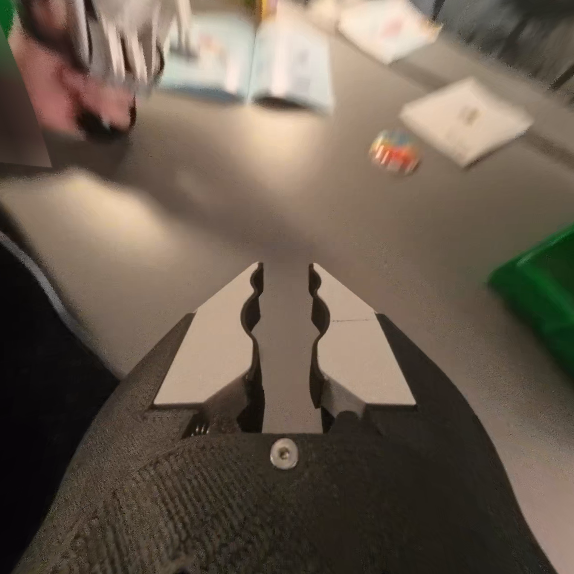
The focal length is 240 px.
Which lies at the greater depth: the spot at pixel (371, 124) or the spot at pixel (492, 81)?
Looks like the spot at pixel (492, 81).

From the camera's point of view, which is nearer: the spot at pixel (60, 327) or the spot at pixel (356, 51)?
It's the spot at pixel (60, 327).

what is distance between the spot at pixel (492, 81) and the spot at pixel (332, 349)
Somewhere around 24.5 in.

